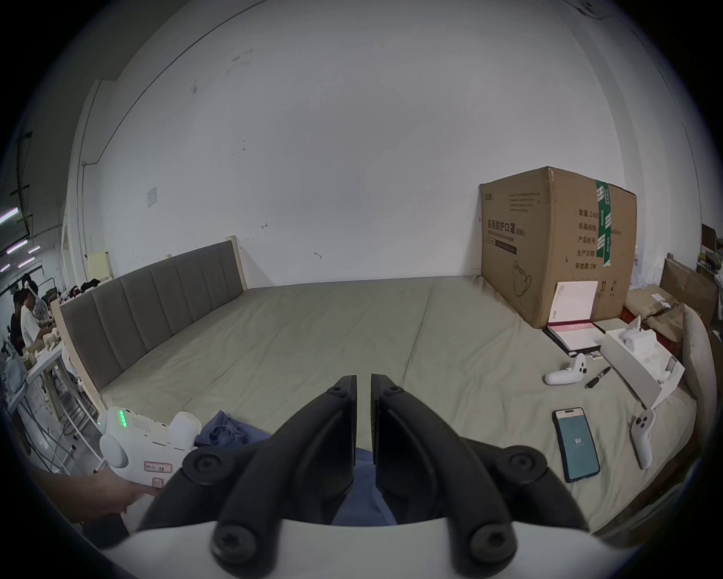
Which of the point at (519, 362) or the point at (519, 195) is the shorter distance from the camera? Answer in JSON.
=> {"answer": "point at (519, 362)"}
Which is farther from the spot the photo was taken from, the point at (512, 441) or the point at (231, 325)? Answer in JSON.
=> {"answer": "point at (231, 325)"}
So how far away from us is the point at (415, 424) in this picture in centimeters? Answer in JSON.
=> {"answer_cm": 6.5}
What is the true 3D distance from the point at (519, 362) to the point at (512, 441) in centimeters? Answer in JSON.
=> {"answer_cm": 23.5}
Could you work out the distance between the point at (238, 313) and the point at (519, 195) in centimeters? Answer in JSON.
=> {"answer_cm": 129.7}
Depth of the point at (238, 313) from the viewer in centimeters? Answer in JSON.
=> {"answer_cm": 94.0}
